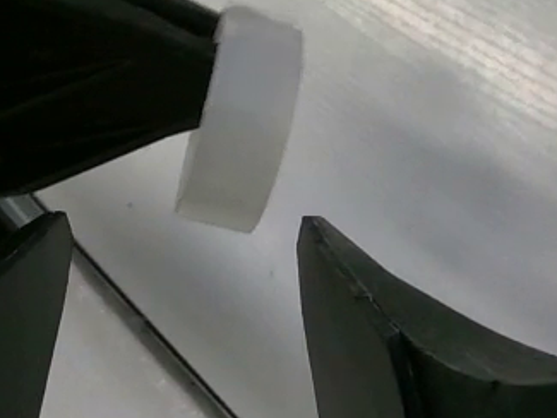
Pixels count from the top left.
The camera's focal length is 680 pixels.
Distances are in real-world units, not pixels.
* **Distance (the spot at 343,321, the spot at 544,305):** 0.23 meters
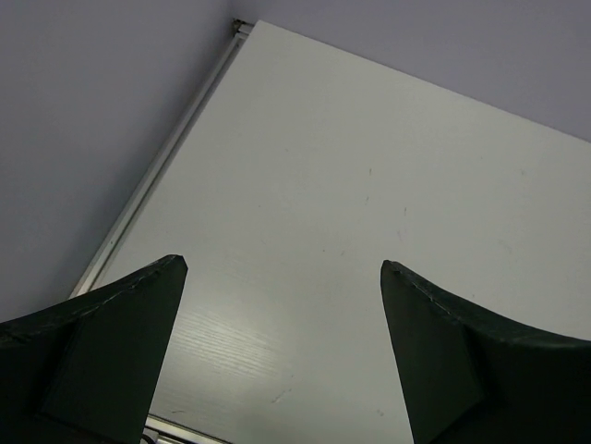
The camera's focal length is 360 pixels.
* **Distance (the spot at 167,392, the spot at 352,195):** 0.37 meters
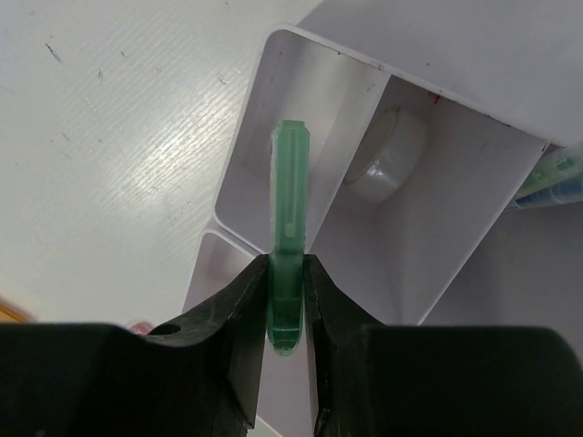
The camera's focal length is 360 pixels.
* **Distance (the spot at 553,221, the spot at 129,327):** 0.31 meters
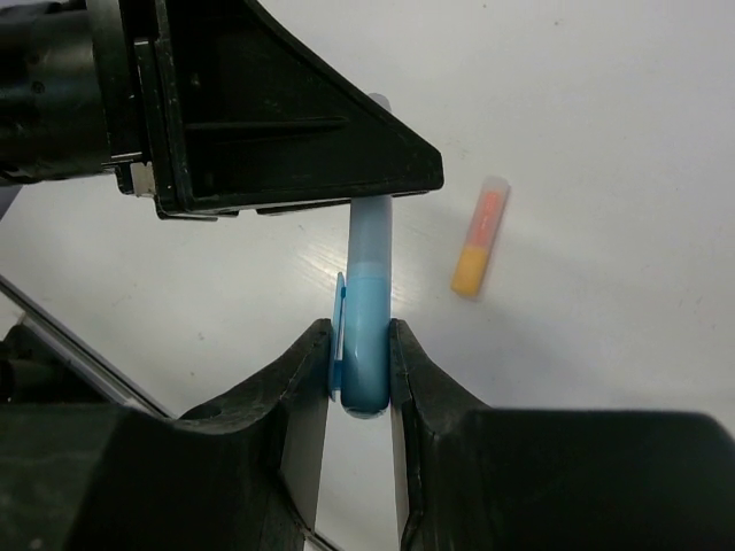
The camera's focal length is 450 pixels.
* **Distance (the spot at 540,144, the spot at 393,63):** 0.19 meters
